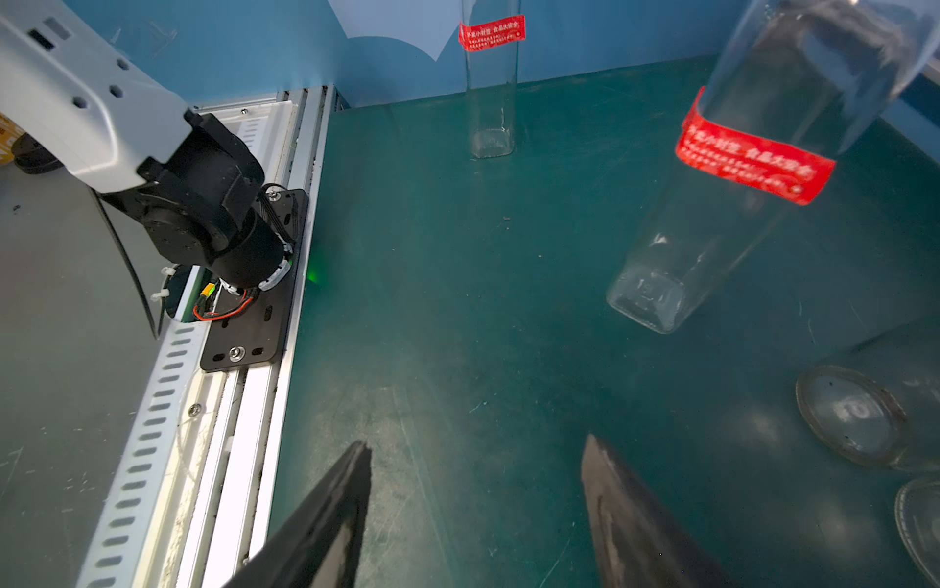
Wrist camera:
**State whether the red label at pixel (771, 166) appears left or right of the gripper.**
right

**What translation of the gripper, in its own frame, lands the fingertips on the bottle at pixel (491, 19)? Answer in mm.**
16 mm right, 148 mm up, 303 mm forward

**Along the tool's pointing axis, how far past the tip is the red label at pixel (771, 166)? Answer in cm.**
8.3 cm

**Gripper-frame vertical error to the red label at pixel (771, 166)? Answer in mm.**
64 mm up

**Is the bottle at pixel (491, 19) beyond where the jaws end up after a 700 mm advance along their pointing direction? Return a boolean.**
false

